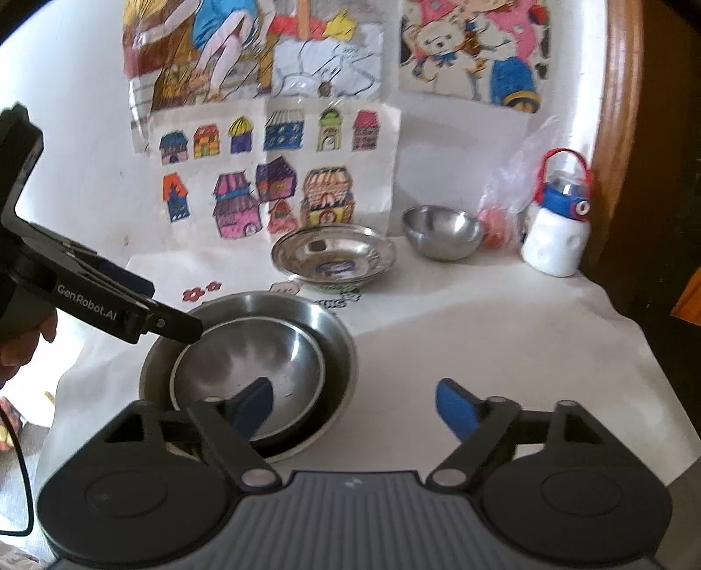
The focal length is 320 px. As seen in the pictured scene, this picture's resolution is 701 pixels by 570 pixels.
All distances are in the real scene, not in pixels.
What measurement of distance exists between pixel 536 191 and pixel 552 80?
0.232 m

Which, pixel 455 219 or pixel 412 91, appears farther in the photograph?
pixel 455 219

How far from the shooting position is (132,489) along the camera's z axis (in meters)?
0.042

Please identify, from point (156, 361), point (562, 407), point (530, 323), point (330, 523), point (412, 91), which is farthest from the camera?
point (412, 91)

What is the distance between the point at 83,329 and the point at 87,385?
0.118 metres

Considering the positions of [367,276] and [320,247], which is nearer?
[367,276]

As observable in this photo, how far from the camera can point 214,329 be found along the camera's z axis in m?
0.271

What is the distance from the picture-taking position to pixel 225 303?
28.0 cm

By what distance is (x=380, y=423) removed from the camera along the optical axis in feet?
0.871

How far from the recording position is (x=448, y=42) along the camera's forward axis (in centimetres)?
34.9

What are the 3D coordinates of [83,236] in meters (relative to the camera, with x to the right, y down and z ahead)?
(-0.502, -0.126, 0.430)

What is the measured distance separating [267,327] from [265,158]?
28.3 cm

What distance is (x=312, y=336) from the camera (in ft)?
0.876

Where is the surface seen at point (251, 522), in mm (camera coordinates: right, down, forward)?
(-17, 35, 42)

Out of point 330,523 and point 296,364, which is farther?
point 296,364

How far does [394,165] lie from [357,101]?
0.390ft

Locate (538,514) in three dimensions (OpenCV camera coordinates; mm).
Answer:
(31, 36, 40)

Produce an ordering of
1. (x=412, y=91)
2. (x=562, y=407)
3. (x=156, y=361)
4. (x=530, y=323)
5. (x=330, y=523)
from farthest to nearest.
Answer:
(x=412, y=91) > (x=530, y=323) > (x=156, y=361) > (x=562, y=407) > (x=330, y=523)

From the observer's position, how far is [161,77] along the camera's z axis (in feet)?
1.034

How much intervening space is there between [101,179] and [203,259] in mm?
240

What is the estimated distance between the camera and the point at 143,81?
309 millimetres

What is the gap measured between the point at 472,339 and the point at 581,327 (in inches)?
6.70

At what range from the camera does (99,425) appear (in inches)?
9.09
